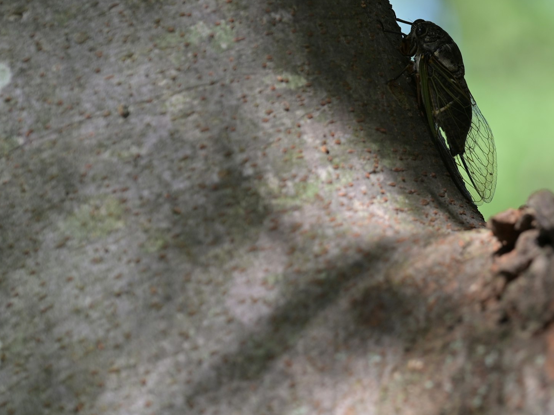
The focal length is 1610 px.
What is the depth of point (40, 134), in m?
0.277
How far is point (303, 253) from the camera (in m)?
0.273
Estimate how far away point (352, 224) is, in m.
0.280
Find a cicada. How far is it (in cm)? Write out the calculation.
Position in the image: (450, 108)
Edge pixels: (416, 21), (487, 200)
Span in the image = sqrt((487 - 416)^2 + (200 - 21)^2) = 193 px
Physical span: about 4.6 cm
Depth = focal length * physical span / span in the image = 1610 * 4.6 / 193 = 38.4 cm
